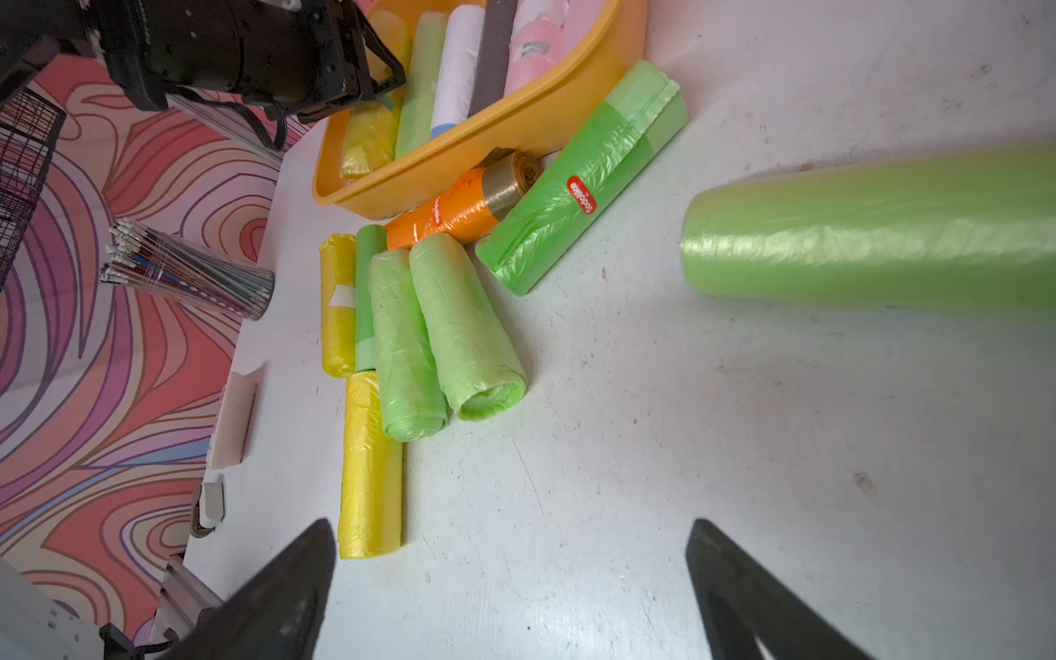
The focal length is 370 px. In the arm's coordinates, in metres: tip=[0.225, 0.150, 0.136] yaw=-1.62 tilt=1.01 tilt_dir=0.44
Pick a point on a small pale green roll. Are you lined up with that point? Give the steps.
Small pale green roll: at (412, 397)
Where the gripper would land, going straight down: (660, 516)
Offset right in the picture ≈ -0.154 m
Offset up in the picture ≈ 0.068 m
Picture right, in the arm's axes = (cos(yaw), sin(yaw)) = (cos(-1.62), sin(-1.62)) = (-0.049, -0.999)
Picture up, in the arm's axes = (-sin(yaw), cos(yaw)) = (0.999, -0.049)
Move = offset right · picture right + offset up · picture up = -0.154 · (-0.049, -0.999) + 0.068 · (0.999, -0.049) = (0.075, 0.151) m
Goal = tip + move = (0.225, 0.150) + (0.075, 0.151) = (0.300, 0.301) m
Length of the move = √(0.075² + 0.151²) = 0.169 m
Lined up (within 0.02 m)? 0.169 ≥ 0.02, so no
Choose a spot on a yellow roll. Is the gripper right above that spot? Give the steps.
Yellow roll: at (372, 482)
Where the gripper would land, going straight down: (660, 516)
Offset right in the picture ≈ -0.205 m
Offset up in the picture ≈ 0.014 m
Picture right, in the arm's axes = (cos(yaw), sin(yaw)) = (cos(-1.62), sin(-1.62)) = (-0.049, -0.999)
Picture up, in the arm's axes = (-sin(yaw), cos(yaw)) = (0.999, -0.049)
Move = offset right · picture right + offset up · picture up = -0.205 · (-0.049, -0.999) + 0.014 · (0.999, -0.049) = (0.024, 0.204) m
Goal = tip + move = (0.225, 0.150) + (0.024, 0.204) = (0.249, 0.354) m
Length of the move = √(0.024² + 0.204²) = 0.205 m
Lined up (within 0.02 m)? 0.205 ≥ 0.02, so no
